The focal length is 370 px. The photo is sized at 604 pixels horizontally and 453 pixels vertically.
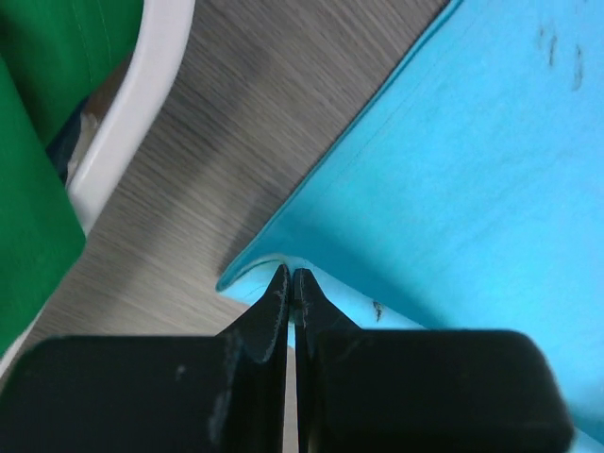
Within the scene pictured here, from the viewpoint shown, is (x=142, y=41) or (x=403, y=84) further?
(x=403, y=84)

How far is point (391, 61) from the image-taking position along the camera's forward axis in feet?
0.60

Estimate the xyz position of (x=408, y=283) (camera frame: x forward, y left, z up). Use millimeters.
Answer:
(247, -70, -37)

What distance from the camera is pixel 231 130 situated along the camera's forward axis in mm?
182

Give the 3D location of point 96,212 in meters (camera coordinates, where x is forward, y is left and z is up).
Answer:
(0.102, 0.057, 0.004)

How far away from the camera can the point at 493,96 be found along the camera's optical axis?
0.669ft

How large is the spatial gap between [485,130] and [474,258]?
8.6cm

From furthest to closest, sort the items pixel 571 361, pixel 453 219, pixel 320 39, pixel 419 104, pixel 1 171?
pixel 571 361
pixel 453 219
pixel 419 104
pixel 320 39
pixel 1 171

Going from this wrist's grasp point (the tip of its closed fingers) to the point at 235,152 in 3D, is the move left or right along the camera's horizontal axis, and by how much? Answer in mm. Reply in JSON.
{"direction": "left", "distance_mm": 31}

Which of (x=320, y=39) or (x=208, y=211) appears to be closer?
(x=320, y=39)

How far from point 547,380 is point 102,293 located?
0.715 ft

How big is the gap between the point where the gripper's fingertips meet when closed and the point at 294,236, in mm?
67

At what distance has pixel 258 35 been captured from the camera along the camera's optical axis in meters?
0.17

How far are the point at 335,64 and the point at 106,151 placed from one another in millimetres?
123

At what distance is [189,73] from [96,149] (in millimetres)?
89

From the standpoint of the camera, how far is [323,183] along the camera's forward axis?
8.04 inches

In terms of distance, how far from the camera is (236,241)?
208mm

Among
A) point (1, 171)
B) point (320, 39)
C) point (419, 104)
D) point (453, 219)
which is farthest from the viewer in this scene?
point (453, 219)

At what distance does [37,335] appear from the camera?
20.6 centimetres

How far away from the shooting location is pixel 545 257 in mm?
264

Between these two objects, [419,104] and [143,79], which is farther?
[419,104]

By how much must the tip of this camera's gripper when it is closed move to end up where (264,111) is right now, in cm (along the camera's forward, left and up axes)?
(3.3, 1.5, 7.6)

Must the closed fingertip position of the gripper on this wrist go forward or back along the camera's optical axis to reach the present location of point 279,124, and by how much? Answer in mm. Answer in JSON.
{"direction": "forward", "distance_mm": 37}

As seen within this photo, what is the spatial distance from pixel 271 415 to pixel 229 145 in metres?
0.15

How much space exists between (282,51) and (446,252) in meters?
0.16

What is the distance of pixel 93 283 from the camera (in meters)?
0.20

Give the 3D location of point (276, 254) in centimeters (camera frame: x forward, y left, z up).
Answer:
(21.4, 1.5, -1.5)
